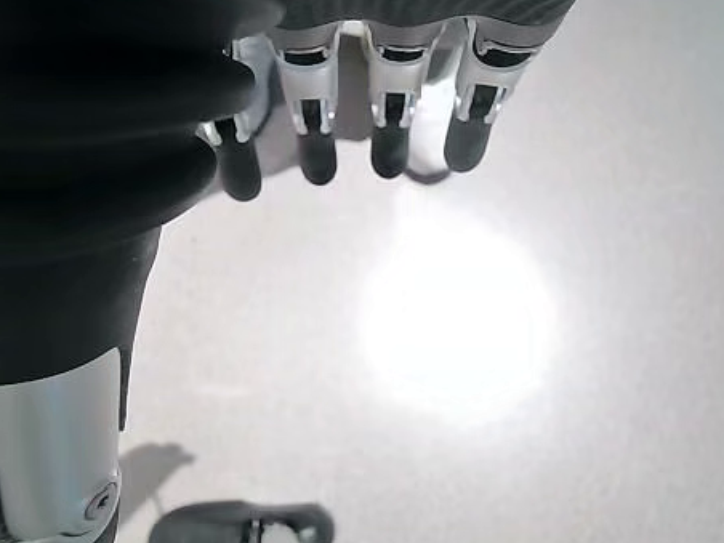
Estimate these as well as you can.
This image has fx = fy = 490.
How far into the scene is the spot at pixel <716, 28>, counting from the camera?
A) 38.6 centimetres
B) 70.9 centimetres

B)

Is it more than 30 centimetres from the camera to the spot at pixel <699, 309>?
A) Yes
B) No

A)

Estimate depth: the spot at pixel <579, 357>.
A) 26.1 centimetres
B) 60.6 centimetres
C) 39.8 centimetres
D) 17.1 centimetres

B)

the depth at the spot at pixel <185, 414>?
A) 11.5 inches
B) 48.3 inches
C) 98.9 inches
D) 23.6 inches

D)

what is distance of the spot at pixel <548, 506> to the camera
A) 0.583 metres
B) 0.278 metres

A)

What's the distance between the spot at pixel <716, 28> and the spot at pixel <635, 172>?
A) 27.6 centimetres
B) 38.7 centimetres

A)

